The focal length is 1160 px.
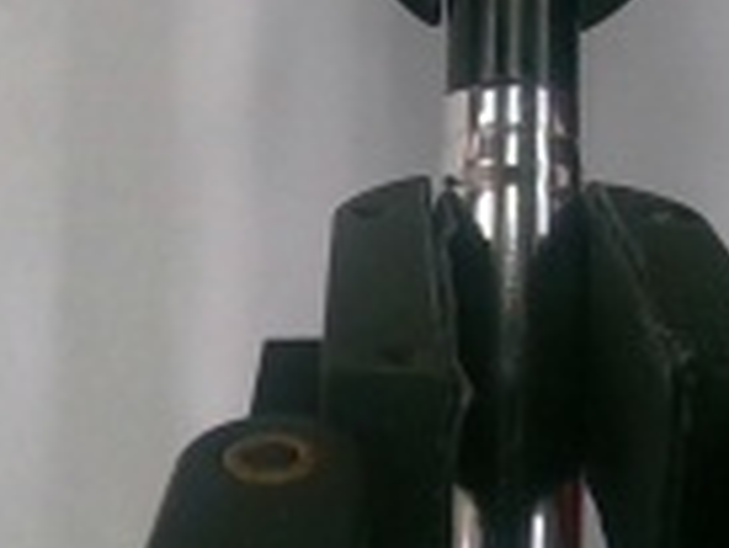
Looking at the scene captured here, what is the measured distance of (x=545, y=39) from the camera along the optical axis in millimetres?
88

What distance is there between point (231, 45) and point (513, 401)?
0.090 meters

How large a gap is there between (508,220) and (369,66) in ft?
0.269

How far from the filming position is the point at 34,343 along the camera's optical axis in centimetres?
15.1

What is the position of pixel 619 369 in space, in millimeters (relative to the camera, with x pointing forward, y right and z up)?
(82, 18, -7)

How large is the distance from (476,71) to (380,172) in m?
0.076

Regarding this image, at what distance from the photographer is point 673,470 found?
0.073 meters

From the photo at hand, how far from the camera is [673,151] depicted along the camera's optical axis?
0.571 feet

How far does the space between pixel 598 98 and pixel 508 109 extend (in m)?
0.089

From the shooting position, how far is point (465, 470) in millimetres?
90

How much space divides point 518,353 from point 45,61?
9.4cm

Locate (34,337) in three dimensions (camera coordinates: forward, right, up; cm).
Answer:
(15.1, -4.3, -0.8)

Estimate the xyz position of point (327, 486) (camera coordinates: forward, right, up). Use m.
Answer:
(0.068, -0.002, -0.013)

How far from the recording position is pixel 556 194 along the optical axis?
0.089 m

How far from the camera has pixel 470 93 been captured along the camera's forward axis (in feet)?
0.291

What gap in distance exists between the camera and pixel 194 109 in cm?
15.9

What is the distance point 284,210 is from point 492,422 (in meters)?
0.078

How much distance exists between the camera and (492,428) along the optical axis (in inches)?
3.46
